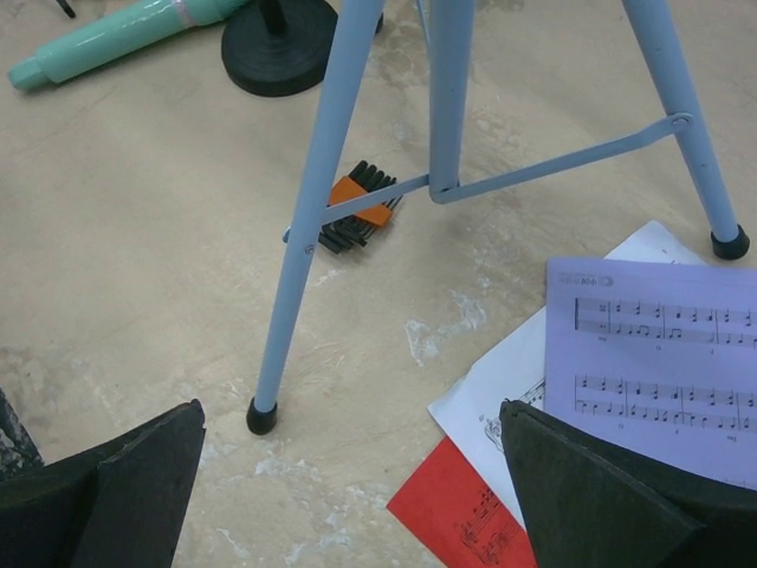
- What is the depth gap between the gripper fingertips and the red music sheet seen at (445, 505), along the approach direction only?
- 0.057 m
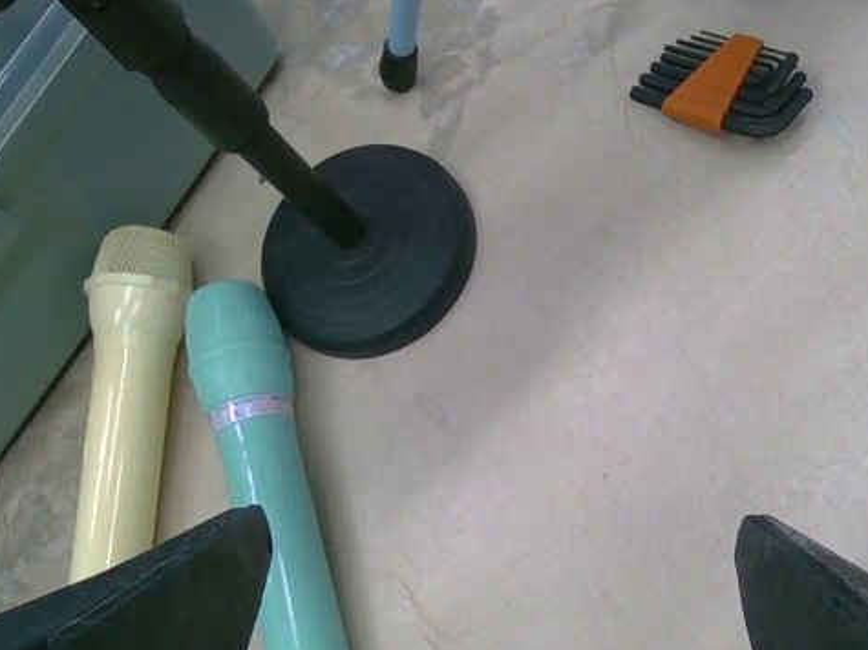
- What is the depth gap between the gripper fingertips and the orange plastic clip, along the approach direction only?
- 0.255 m
